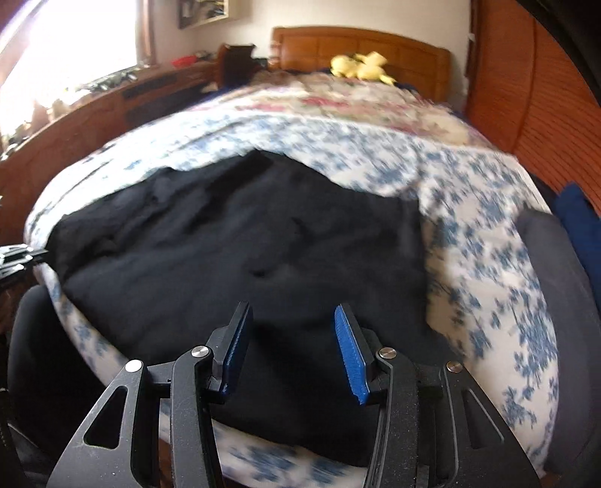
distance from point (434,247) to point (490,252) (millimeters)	102
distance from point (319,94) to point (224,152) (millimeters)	896
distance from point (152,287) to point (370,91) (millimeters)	1499
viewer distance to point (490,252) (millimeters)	245
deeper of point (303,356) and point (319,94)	point (319,94)
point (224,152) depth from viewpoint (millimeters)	459
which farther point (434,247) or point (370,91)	point (370,91)
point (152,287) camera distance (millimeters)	159
